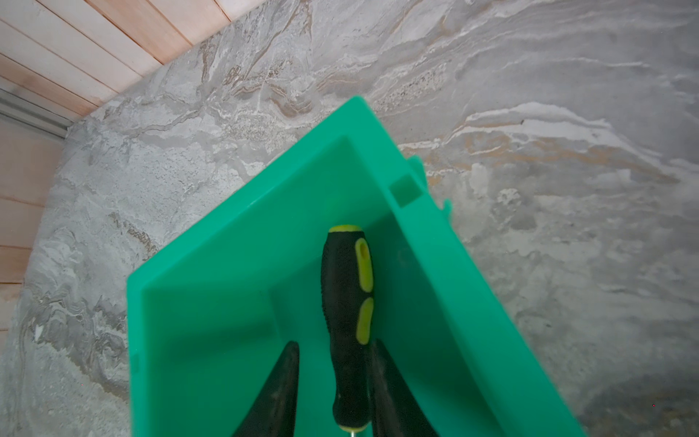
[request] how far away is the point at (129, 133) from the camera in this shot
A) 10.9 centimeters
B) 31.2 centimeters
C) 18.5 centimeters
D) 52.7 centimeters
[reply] B) 31.2 centimeters
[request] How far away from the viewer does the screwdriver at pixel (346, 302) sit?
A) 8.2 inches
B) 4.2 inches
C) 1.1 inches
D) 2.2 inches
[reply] B) 4.2 inches
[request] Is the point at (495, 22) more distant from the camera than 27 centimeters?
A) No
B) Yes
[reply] A) No
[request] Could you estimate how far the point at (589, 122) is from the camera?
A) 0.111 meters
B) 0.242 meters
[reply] A) 0.111 meters
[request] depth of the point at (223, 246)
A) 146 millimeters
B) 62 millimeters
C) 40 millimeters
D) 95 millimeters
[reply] D) 95 millimeters
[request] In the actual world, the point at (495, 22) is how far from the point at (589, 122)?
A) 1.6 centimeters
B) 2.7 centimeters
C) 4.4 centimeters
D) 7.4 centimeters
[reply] D) 7.4 centimeters
